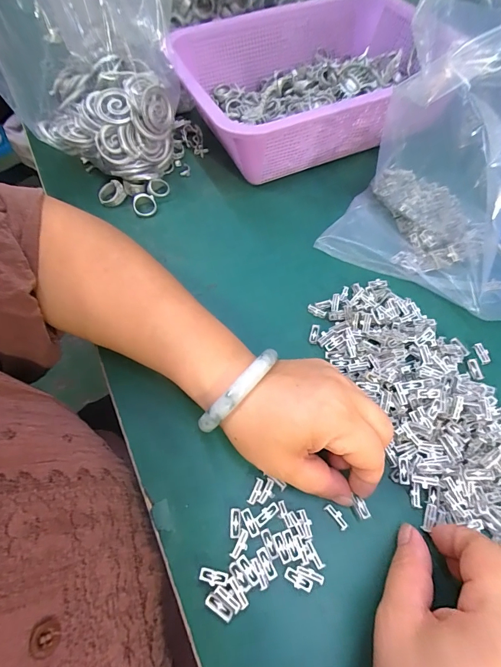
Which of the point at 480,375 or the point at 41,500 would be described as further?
the point at 480,375

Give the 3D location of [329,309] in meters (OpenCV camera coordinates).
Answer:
(0.067, -0.021, 0.297)

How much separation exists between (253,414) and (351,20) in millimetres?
527

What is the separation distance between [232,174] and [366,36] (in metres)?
0.290

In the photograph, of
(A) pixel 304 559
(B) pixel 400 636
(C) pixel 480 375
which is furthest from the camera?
(C) pixel 480 375

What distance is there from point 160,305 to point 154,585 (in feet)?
0.589

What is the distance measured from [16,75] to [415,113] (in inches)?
14.34

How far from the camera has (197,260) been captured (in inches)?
13.06

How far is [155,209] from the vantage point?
1.173ft

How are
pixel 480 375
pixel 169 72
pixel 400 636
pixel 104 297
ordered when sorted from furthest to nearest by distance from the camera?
pixel 169 72 > pixel 480 375 > pixel 104 297 > pixel 400 636

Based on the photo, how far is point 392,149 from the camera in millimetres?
355

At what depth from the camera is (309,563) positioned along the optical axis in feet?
0.676

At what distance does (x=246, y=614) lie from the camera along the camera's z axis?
19.8cm

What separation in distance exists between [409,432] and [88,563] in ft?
0.672

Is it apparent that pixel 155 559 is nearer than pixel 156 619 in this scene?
No

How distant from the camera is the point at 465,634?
145 millimetres

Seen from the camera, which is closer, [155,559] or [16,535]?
[16,535]

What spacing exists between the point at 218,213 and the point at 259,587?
314 millimetres

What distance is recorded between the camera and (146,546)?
229mm

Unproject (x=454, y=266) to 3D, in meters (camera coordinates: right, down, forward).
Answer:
(0.182, -0.060, 0.312)

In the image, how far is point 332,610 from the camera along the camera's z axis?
197 mm

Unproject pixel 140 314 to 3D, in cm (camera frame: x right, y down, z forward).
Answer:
(-7.2, -1.3, 22.7)

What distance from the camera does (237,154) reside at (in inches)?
13.23
